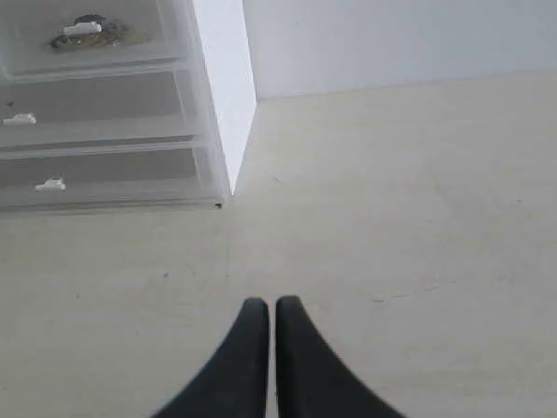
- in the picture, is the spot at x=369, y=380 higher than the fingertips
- No.
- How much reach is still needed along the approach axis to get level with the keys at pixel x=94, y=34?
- Still 12.7 in.
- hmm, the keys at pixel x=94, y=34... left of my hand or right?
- My answer: left.
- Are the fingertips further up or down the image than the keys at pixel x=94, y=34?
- The fingertips are further down in the image.
